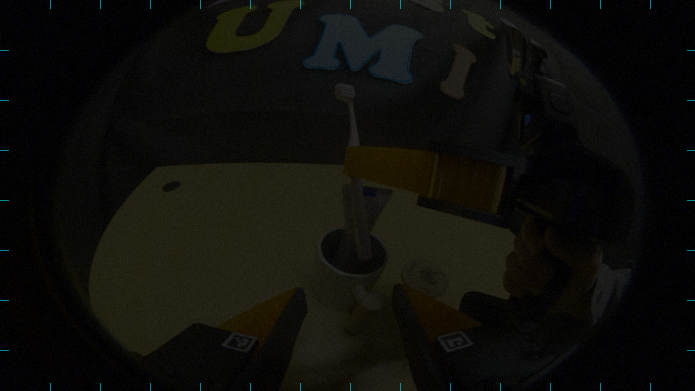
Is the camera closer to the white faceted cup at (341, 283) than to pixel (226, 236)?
yes
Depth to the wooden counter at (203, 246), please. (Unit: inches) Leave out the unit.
10.7
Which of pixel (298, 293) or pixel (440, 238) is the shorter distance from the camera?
pixel (298, 293)
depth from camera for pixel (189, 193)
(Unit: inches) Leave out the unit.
15.2
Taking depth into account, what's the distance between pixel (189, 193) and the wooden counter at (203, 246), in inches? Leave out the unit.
8.6
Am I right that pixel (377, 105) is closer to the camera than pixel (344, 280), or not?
no
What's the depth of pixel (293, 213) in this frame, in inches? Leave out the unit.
16.4
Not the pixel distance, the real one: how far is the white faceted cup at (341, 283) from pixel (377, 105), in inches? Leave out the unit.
25.0
